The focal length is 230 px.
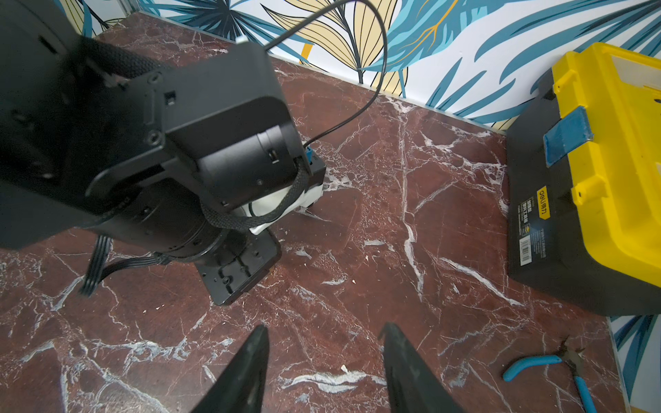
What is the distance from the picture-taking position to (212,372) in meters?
0.278

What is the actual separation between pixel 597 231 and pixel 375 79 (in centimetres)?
47.5

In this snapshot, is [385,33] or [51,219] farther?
[385,33]

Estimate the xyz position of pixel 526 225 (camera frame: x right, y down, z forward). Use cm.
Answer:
(31.2, 3.1, 35.8)

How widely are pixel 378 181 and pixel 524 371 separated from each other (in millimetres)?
318

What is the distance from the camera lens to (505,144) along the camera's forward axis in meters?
0.498

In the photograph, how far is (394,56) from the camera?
0.513 metres

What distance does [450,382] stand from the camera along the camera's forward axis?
0.294 metres

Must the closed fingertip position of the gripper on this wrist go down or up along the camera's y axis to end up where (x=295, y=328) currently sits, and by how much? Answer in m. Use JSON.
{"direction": "down", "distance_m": 0.103}

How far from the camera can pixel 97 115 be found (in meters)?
0.105

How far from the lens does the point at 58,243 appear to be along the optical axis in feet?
1.081

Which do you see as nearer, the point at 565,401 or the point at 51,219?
the point at 51,219

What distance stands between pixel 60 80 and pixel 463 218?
47.4 centimetres

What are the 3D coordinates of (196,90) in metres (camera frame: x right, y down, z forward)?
(-0.056, -0.046, 0.101)

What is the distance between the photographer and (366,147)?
462 mm

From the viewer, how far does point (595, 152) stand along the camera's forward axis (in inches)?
10.97

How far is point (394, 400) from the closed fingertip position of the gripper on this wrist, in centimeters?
3.1

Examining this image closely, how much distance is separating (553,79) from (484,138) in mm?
133

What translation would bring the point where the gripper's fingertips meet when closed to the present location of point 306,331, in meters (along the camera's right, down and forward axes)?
(-0.025, 0.107, 0.211)

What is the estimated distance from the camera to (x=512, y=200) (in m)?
0.410

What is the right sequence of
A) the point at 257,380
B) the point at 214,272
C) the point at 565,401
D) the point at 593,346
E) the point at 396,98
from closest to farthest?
the point at 257,380 < the point at 214,272 < the point at 565,401 < the point at 593,346 < the point at 396,98

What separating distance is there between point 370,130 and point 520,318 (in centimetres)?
38.1

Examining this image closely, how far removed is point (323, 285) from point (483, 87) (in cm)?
51.1

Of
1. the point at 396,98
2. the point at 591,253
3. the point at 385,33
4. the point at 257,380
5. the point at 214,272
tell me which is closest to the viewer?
the point at 257,380

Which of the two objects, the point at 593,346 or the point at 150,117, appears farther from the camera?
the point at 593,346

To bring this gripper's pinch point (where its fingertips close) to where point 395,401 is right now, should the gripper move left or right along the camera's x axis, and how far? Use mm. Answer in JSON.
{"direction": "right", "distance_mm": 25}

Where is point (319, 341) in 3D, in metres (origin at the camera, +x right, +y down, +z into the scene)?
(-0.007, 0.168, 0.302)
